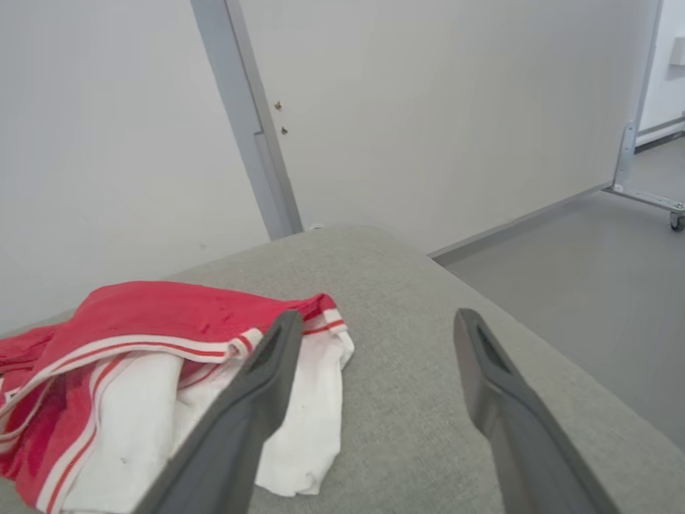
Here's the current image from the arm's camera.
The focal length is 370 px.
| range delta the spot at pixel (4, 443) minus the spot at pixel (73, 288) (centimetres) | -31.9 |
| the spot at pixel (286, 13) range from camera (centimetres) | 56.4 |
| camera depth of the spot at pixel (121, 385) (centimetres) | 22.3 |
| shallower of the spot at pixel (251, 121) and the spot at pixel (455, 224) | spot at pixel (251, 121) |
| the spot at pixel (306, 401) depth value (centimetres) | 23.5 |
